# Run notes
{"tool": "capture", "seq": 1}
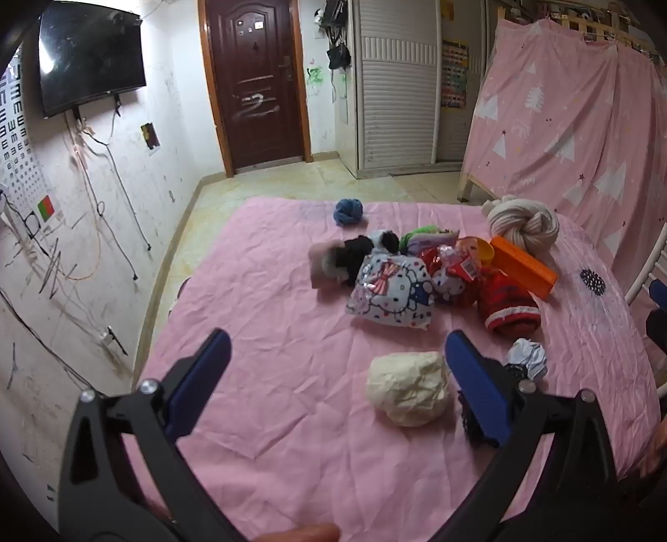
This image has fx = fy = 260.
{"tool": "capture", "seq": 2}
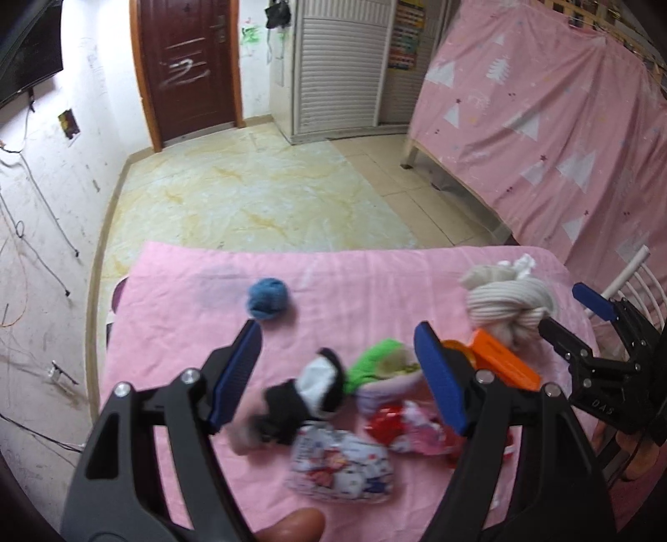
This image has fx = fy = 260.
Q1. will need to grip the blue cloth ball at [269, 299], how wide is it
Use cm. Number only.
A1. 3.6

